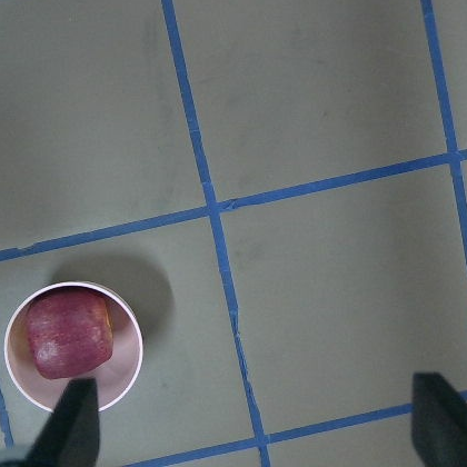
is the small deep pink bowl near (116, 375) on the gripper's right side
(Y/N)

N

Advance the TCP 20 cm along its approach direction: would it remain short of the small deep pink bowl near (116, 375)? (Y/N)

Y

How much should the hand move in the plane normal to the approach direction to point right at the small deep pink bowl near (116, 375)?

left: 10.6 cm, down: 13.7 cm

